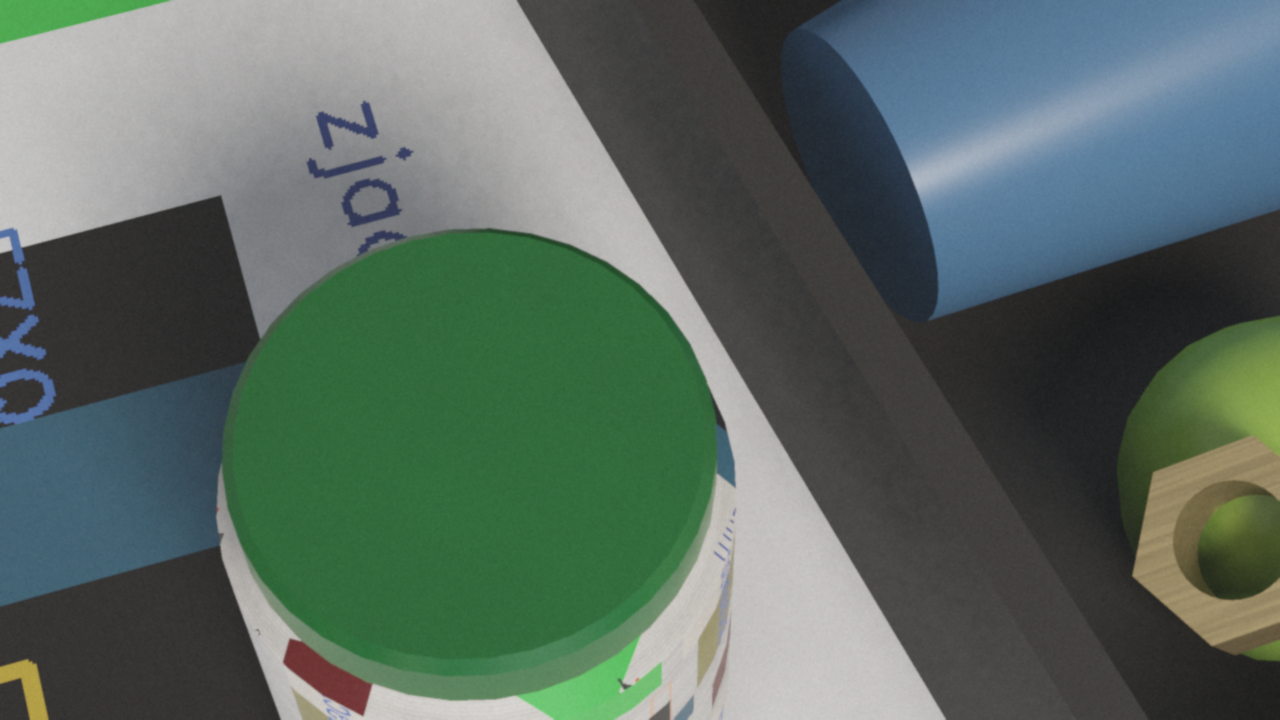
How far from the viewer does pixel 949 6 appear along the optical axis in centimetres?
52.2

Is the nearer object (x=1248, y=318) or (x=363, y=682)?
(x=363, y=682)

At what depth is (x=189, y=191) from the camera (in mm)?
599

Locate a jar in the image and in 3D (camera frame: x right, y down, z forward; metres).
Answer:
[480,492], at (-0.025, 0.021, 0.440)

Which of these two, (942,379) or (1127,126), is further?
(942,379)

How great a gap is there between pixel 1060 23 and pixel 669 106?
76 millimetres

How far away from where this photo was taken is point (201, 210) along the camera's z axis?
597 millimetres

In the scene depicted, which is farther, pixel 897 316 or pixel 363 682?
pixel 897 316

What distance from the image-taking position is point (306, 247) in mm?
593

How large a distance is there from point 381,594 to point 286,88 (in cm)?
20.7

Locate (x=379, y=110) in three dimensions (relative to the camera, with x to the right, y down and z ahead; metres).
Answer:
(-0.057, -0.054, 0.608)

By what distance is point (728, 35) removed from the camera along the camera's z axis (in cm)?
61.3

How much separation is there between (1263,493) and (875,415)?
7.0 centimetres

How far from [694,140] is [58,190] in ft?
0.50

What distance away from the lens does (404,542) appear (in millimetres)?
436

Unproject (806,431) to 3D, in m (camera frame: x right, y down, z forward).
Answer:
(0.033, 0.014, 0.547)

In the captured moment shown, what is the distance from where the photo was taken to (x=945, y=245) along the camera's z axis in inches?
20.47

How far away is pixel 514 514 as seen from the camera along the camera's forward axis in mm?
438
